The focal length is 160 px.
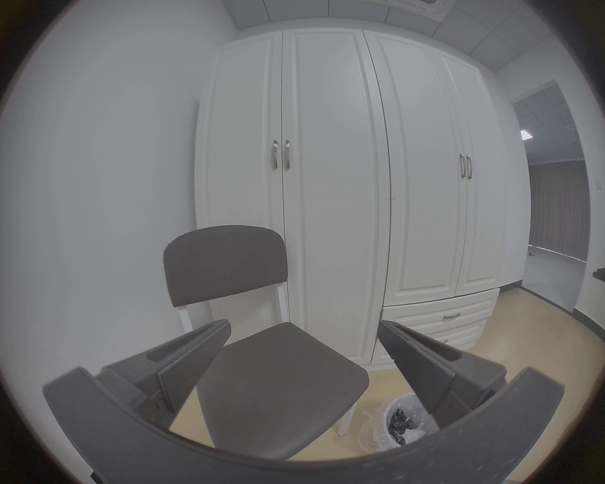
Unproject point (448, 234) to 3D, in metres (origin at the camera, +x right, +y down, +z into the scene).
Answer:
(0.619, -0.032, 0.549)

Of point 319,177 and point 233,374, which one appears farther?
point 319,177

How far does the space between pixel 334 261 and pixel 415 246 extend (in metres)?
0.336

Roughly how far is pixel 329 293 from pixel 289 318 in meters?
0.210

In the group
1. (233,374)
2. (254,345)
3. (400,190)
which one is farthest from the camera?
(400,190)

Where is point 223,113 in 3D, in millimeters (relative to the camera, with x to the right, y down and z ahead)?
(-337, -552, 541)

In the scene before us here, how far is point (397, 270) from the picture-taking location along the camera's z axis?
59.4cm

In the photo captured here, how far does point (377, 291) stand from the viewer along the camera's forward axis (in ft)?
2.020

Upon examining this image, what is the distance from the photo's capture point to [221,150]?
0.571 m

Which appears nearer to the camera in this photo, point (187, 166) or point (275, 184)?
point (275, 184)

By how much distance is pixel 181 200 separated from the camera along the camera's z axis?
74.9cm

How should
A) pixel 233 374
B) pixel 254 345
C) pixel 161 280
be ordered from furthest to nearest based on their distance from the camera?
pixel 161 280, pixel 254 345, pixel 233 374

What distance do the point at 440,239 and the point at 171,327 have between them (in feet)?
4.397

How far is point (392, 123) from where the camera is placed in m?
0.493

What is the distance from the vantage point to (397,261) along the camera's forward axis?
0.588m

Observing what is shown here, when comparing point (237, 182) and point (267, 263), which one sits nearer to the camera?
point (267, 263)

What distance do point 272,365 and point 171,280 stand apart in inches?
13.80

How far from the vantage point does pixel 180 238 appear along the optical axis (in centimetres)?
36.9

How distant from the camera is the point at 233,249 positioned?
456 mm

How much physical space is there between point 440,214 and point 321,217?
49.9cm

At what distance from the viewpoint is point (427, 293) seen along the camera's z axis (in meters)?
0.597

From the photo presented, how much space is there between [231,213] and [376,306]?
0.708 meters

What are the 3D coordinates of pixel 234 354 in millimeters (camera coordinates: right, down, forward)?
(-201, 332, 401)
